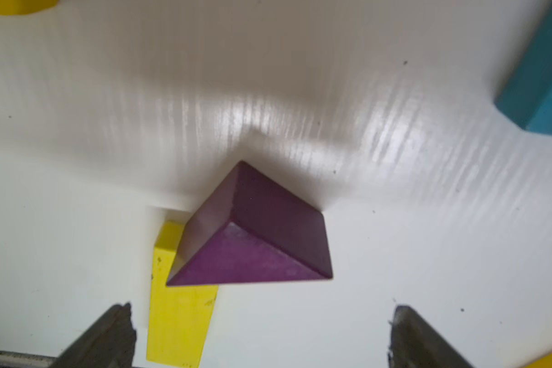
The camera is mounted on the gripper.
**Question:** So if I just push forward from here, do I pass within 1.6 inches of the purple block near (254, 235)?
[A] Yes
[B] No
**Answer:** [A]

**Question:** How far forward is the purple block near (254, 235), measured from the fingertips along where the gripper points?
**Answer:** 9 millimeters

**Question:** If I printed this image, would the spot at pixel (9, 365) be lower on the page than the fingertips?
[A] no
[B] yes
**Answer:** [B]

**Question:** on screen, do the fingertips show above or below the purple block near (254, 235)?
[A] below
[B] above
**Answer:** [A]

